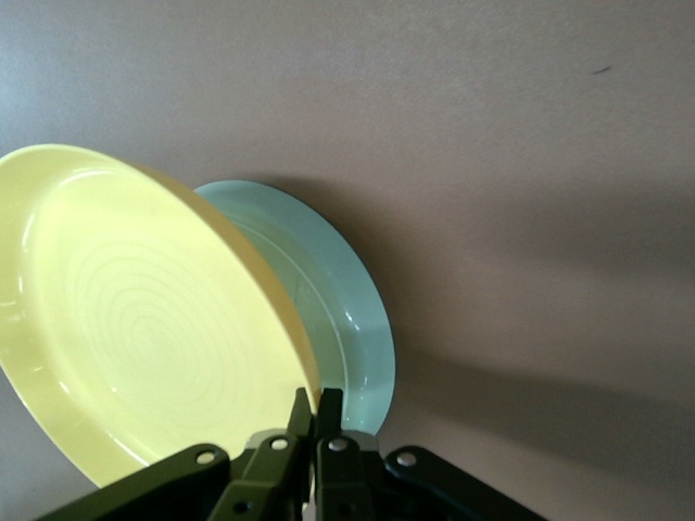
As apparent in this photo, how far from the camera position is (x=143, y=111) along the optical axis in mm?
243

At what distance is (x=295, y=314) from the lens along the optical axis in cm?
14.5

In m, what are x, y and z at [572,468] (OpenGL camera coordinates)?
(0.098, -0.091, -0.183)

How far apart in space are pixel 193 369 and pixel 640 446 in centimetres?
18.9

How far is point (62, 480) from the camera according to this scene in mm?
450

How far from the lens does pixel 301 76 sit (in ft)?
0.628

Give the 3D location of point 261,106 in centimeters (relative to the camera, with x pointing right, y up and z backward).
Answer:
(-4.4, 7.6, -20.6)

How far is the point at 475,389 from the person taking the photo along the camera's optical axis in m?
0.194

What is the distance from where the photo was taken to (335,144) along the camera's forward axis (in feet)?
0.633

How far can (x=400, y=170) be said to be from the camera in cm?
18.2

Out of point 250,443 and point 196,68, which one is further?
point 196,68

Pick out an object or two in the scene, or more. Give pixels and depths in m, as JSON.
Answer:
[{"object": "green plate", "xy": [342, 316], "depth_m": 0.198}]

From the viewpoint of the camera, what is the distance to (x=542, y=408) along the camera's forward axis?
0.596ft

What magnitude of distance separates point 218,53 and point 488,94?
0.135 metres

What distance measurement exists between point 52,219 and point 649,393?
25.8 cm

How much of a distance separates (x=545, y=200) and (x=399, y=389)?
0.115 m

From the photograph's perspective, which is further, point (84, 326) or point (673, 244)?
point (84, 326)

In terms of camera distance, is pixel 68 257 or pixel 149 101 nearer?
pixel 68 257
